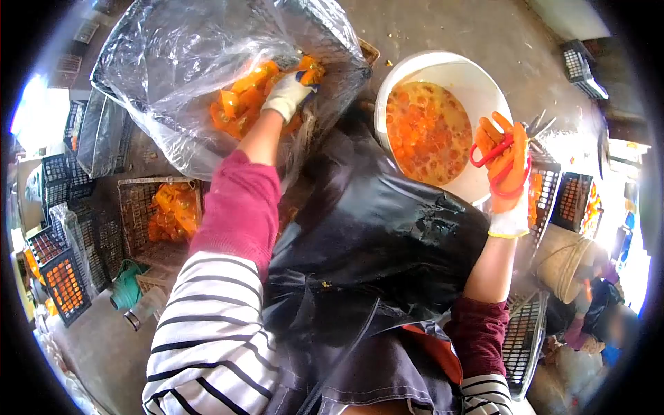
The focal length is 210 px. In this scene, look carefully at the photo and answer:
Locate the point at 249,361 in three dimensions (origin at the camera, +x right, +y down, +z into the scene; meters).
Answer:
(-0.053, 0.100, 0.098)

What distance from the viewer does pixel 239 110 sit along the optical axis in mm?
394

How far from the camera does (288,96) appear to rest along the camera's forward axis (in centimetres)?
35.3

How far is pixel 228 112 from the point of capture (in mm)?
369

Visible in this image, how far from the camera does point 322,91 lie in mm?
423

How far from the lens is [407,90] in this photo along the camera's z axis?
454 millimetres

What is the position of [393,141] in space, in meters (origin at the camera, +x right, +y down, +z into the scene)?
(0.142, -0.142, 0.474)

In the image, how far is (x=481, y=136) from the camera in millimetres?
269

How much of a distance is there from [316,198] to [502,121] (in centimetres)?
32.9

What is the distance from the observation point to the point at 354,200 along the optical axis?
0.270 m

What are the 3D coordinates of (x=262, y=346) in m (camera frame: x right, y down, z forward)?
(-0.049, 0.100, 0.117)

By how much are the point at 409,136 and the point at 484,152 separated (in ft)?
0.716

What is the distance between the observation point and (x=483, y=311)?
0.740 feet

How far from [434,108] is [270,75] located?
0.420m

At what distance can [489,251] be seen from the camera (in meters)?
0.260
